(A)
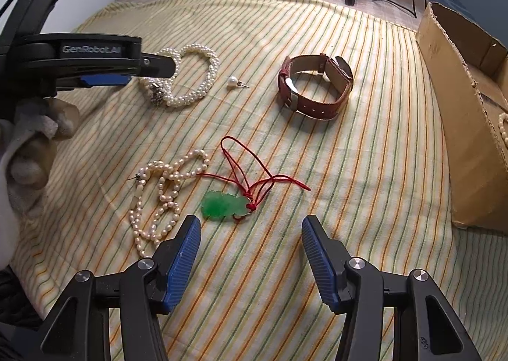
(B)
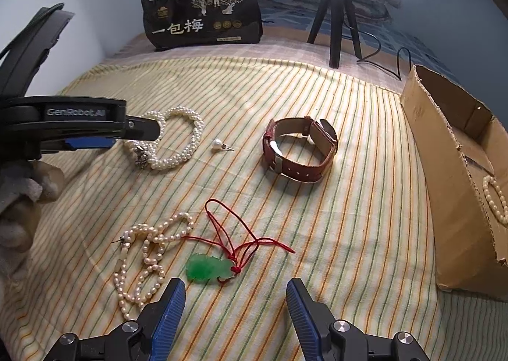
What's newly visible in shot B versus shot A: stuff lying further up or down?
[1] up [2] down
[1] up
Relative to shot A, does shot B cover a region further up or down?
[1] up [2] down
[1] up
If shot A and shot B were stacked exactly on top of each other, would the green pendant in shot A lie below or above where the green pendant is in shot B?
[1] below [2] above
[2] above
